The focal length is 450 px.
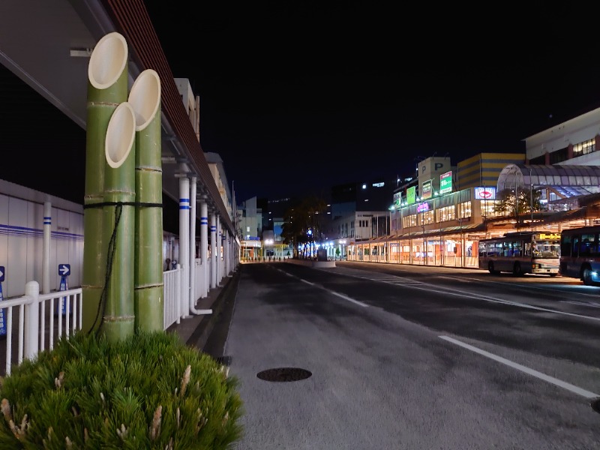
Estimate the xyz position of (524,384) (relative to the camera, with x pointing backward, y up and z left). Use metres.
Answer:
(-5.88, -2.07, -2.92)

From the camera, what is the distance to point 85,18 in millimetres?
4098

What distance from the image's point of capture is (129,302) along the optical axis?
3.60 metres

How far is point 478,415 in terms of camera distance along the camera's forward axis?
481cm

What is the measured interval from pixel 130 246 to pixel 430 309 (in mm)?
11385

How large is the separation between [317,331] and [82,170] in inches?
262

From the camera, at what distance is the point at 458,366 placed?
22.5 ft

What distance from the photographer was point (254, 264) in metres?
71.7

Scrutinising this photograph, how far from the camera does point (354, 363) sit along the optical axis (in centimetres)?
724

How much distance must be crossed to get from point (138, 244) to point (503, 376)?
5.24 metres

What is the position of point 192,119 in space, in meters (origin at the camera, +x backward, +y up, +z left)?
(-25.58, 5.96, 6.08)

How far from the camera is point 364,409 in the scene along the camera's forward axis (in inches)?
200

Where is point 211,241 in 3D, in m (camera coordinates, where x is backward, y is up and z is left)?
(-21.67, -0.77, 4.22)

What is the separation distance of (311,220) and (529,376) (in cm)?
6690

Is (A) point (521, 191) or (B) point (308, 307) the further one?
(A) point (521, 191)

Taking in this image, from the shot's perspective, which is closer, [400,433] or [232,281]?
[400,433]

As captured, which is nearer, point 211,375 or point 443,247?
point 211,375

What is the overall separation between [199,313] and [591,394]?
30.0 feet

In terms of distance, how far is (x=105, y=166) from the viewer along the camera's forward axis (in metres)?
3.60

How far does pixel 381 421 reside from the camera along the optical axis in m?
4.66

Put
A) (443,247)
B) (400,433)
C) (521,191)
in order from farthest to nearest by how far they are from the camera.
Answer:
(443,247)
(521,191)
(400,433)

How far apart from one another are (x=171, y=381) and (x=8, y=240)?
1490 cm

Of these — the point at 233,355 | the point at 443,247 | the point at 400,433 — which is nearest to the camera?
the point at 400,433
